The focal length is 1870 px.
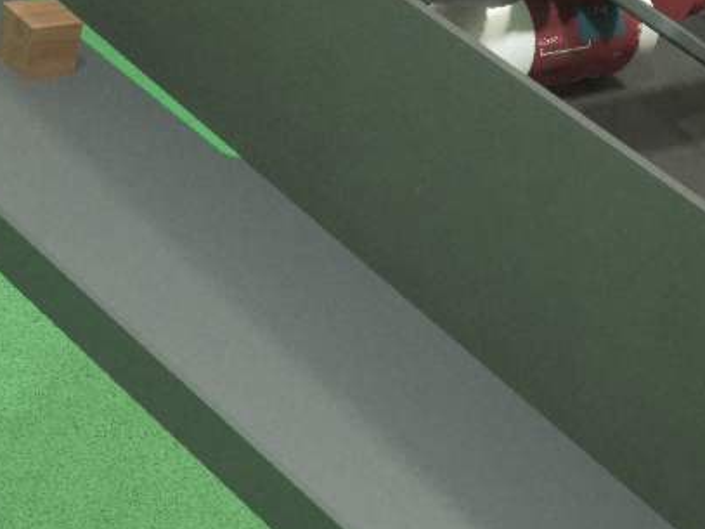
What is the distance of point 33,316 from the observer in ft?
6.454

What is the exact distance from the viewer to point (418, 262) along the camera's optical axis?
0.789 m

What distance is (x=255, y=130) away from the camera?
856mm

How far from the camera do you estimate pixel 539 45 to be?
95.0cm

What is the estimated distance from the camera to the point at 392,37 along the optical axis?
30.50 inches

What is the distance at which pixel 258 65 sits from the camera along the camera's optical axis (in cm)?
84.5

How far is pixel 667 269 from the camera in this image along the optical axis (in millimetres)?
686

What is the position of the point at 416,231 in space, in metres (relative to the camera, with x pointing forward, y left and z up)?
(0.786, -0.027, 0.014)

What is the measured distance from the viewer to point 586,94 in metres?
1.011

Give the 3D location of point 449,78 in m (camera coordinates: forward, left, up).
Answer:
(0.754, -0.039, 0.075)

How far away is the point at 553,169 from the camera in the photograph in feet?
2.362

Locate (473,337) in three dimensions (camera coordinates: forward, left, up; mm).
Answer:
(772, -50, -30)
